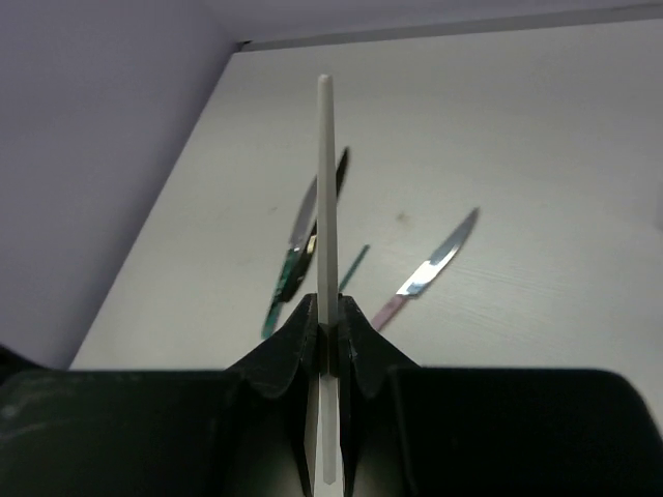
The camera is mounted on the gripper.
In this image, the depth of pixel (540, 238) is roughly 372 millimeters.
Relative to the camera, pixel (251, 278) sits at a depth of 539 millimeters.
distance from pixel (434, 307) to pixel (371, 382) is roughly 346 millimeters
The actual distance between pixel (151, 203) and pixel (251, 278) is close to 346 millimeters.
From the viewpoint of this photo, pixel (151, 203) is 766 millimeters away.
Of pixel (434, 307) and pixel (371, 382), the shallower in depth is pixel (371, 382).
